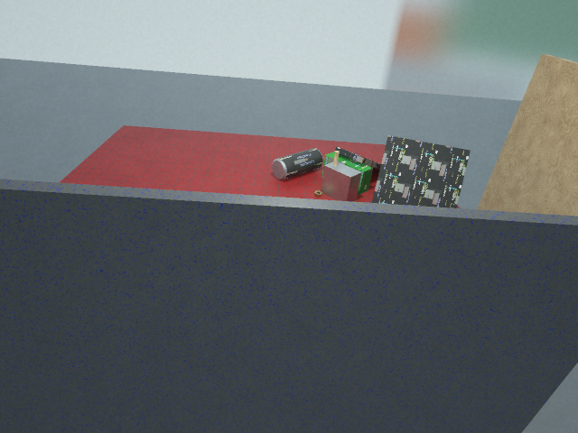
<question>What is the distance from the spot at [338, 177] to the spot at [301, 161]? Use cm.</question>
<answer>12.6 cm</answer>
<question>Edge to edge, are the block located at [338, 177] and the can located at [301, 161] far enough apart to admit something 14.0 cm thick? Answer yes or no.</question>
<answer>no</answer>
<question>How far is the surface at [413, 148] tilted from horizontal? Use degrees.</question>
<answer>55°</answer>
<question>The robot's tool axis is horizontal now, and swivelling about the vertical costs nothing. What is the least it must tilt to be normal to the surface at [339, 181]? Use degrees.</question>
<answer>0°</answer>
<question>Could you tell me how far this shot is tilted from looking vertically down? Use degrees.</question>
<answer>58°</answer>
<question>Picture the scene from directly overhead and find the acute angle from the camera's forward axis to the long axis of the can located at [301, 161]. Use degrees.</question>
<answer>44°</answer>
